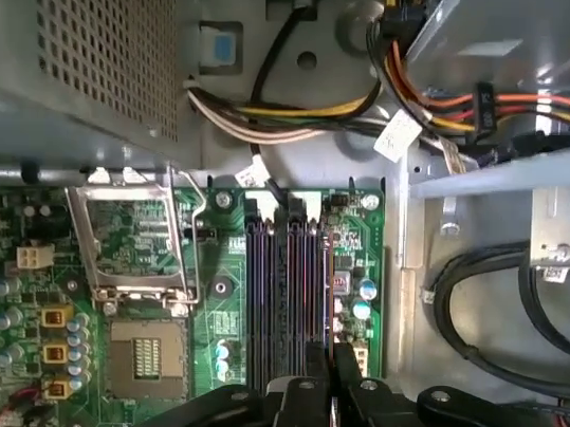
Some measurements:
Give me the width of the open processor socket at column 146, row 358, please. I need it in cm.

~3.8 cm

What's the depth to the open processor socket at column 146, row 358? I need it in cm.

~21.0 cm

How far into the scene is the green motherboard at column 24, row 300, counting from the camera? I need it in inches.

~8.2 in

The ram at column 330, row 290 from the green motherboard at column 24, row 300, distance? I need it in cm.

~15.3 cm

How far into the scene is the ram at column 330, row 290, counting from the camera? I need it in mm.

~199 mm

